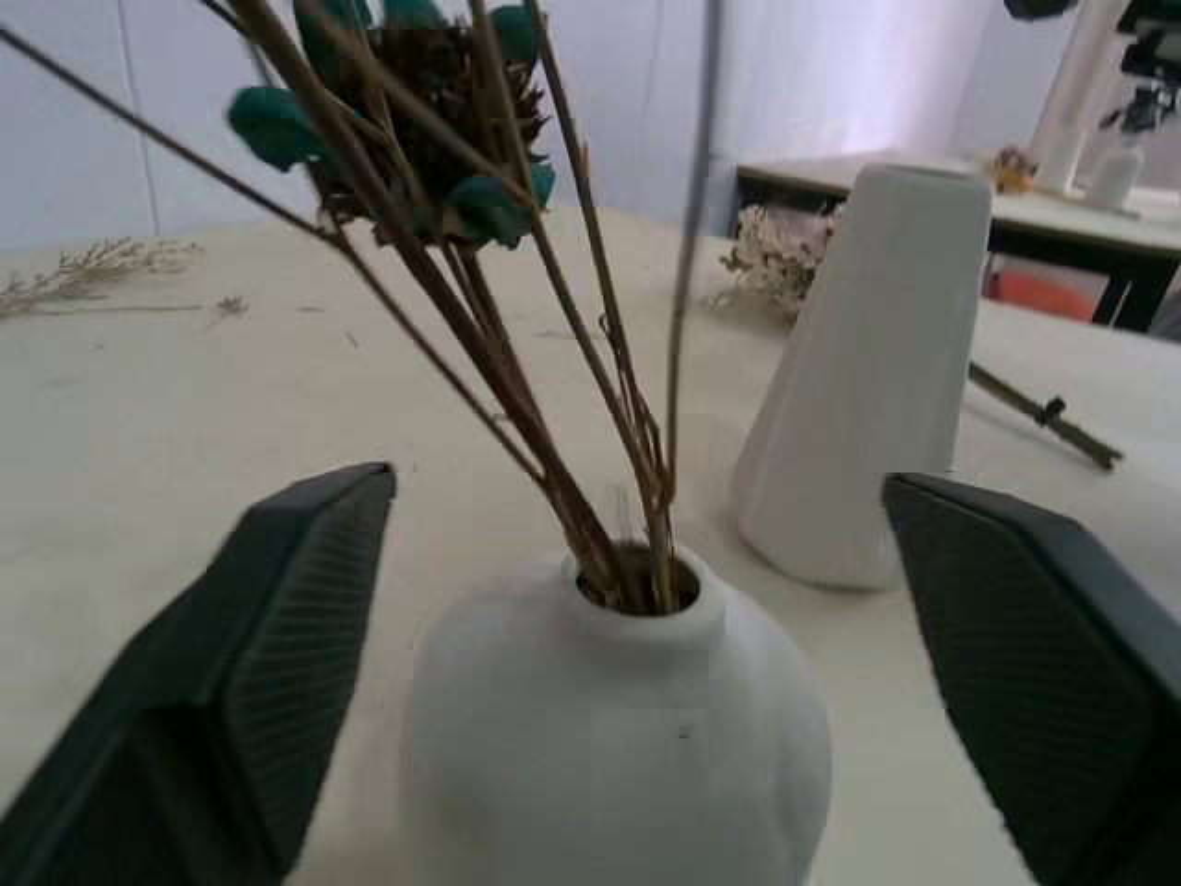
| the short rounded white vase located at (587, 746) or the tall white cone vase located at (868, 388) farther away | The tall white cone vase. |
